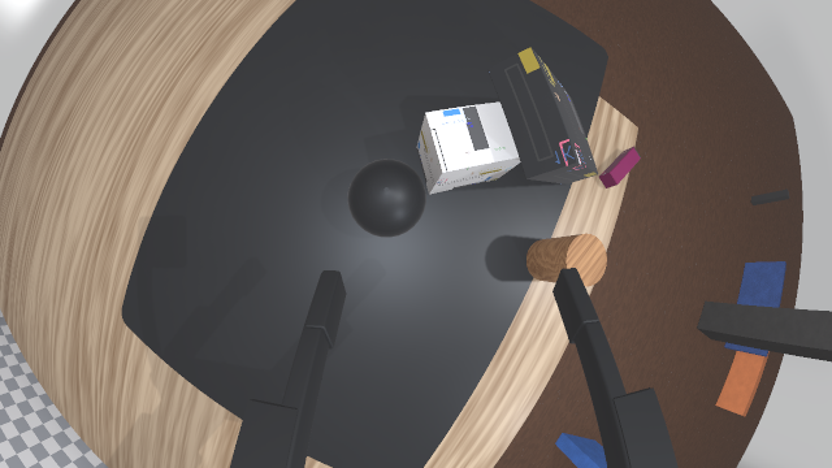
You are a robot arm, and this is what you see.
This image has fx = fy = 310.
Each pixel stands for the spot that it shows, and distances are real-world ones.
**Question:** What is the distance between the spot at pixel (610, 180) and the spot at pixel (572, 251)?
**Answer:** ~0.12m

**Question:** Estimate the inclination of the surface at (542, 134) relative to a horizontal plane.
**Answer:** ~46°

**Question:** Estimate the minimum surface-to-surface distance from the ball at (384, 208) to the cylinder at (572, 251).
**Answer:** ~0.10m

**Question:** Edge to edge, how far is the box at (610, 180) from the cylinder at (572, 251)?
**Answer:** ~0.09m

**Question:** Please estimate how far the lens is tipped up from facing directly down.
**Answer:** ~7°

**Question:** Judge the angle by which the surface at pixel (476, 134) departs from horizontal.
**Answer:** ~0°

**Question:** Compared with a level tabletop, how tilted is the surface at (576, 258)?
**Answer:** ~0°

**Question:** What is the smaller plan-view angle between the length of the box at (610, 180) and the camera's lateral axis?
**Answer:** ~38°

